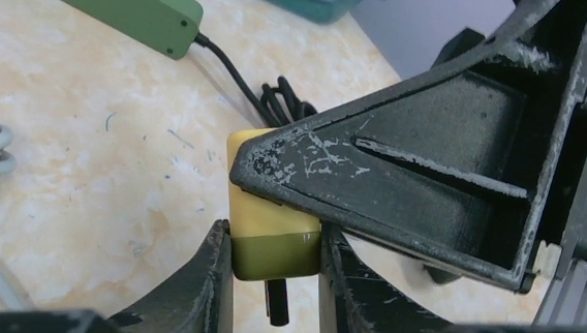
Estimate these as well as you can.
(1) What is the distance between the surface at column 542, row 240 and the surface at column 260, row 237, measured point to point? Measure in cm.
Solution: 8.0 cm
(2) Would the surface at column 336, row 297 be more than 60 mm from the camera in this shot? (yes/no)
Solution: yes
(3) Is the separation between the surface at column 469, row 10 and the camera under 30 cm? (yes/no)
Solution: no
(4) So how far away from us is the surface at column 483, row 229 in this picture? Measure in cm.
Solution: 12.9 cm
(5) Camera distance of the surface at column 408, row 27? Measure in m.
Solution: 0.659 m
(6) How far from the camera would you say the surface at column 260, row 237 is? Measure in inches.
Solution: 5.0 in
